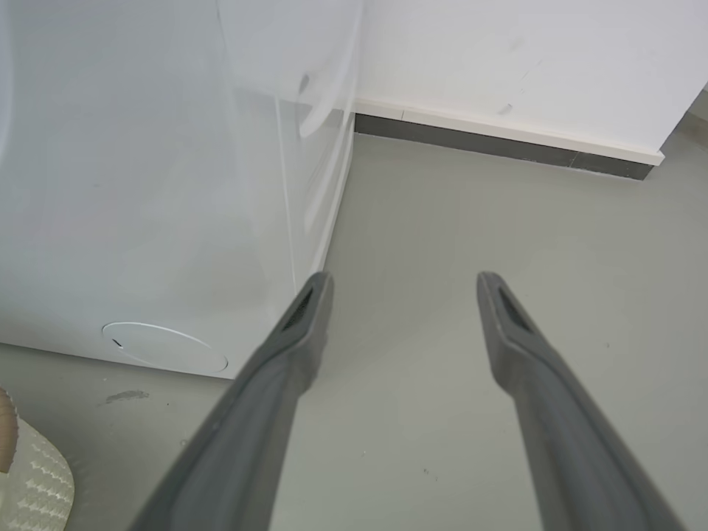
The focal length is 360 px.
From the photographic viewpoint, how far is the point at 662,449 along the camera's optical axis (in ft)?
1.312

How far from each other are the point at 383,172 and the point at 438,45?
0.848 ft

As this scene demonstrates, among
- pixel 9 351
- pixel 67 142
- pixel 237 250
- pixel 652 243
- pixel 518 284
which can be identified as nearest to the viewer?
pixel 67 142

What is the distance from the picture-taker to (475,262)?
0.590 m

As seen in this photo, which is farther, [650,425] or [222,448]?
[650,425]

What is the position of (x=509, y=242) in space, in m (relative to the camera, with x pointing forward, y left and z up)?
(0.625, -0.277, 0.042)

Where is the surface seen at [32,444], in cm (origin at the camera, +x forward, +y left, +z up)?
(30.1, 24.9, -13.9)

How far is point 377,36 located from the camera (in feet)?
2.218

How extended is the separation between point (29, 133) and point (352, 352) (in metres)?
0.376

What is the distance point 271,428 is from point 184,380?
0.431m

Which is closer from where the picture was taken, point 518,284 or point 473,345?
point 473,345

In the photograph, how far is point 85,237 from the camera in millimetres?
251

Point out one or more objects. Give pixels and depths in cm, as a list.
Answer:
- wall skirting (503,143): 77.6 cm

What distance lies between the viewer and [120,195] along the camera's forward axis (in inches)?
8.49

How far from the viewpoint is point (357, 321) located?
20.23 inches

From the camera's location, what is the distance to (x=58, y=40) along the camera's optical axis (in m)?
0.152

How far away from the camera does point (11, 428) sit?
0.884 feet

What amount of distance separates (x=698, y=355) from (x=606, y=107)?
50.0cm
